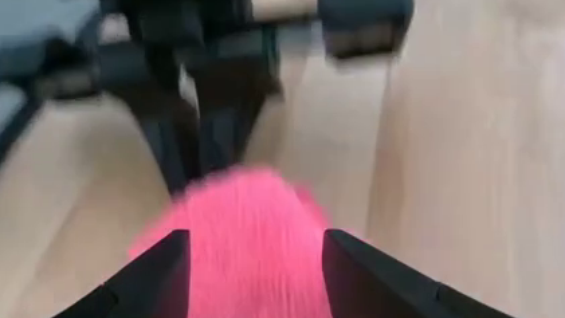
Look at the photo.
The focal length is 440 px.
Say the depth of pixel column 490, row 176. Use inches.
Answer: 8.2 inches
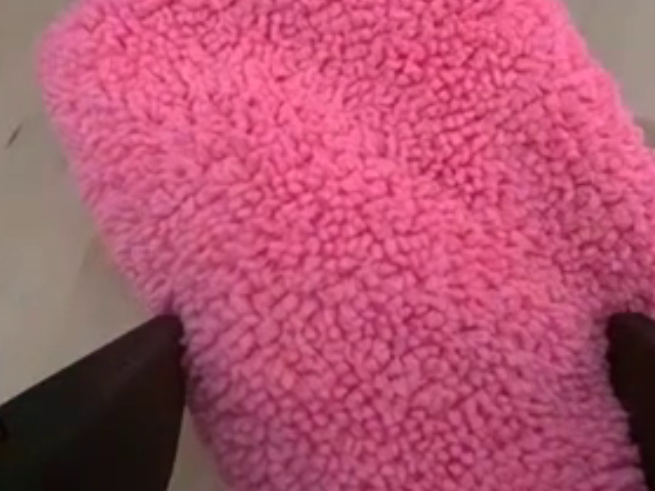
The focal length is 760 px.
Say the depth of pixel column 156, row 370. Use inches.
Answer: 3.7 inches
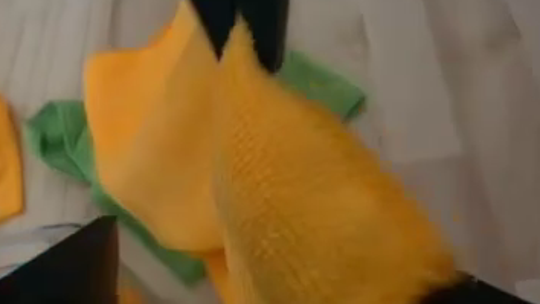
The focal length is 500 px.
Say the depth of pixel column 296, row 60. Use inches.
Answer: 15.4 inches
